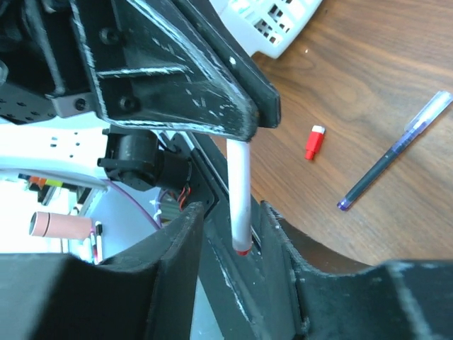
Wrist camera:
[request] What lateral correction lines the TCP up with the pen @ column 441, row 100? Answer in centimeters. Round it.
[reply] right 19
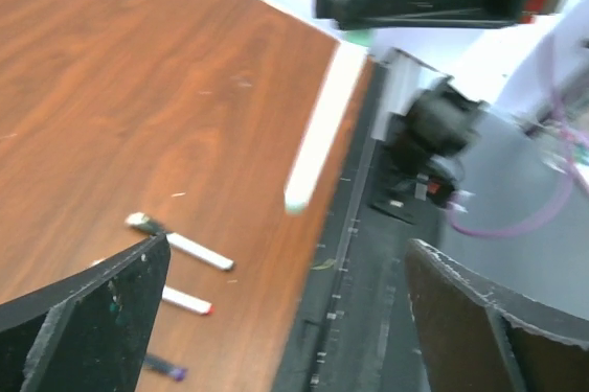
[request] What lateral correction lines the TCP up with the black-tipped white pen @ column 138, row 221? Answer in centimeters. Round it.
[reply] left 15
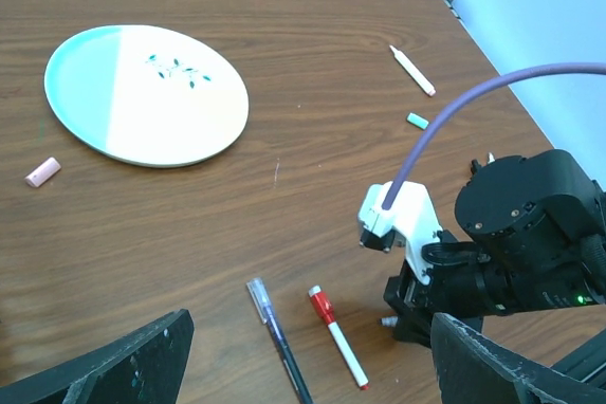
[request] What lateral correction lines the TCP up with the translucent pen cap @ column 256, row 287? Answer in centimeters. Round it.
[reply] left 6
